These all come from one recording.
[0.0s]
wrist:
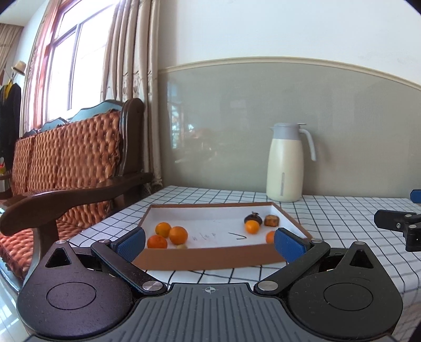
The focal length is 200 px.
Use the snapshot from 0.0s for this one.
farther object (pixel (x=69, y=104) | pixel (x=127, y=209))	Pixel (x=69, y=104)
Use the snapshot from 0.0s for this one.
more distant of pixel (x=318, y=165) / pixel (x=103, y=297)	Pixel (x=318, y=165)
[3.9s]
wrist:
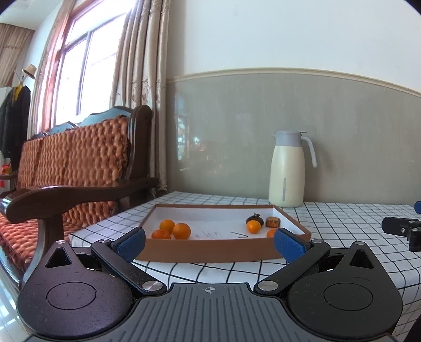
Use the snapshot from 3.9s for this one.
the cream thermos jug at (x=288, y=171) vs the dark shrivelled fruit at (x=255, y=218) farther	The cream thermos jug
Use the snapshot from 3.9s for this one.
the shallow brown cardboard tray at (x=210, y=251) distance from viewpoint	331 mm
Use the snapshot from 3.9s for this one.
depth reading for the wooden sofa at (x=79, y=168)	876 mm
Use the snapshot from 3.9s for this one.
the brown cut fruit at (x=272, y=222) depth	492 mm
